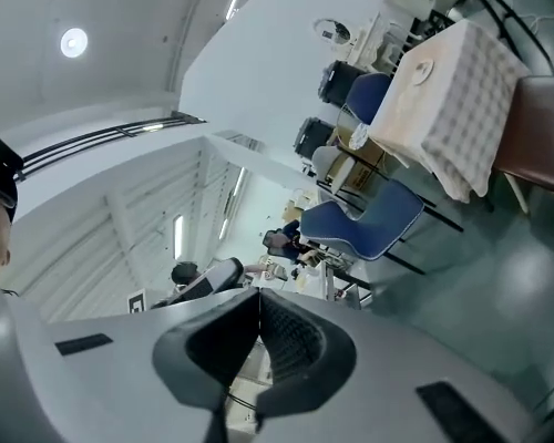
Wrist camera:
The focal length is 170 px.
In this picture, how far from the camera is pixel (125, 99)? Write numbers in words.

two hundred fifty-five centimetres

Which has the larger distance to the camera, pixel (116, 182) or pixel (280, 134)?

pixel (280, 134)

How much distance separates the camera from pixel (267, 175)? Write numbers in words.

two hundred thirty-three centimetres

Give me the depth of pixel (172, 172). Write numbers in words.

two hundred twenty centimetres

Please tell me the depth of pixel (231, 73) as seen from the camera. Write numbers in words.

two hundred twenty-four centimetres

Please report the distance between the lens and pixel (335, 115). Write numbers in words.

two hundred thirty-seven centimetres

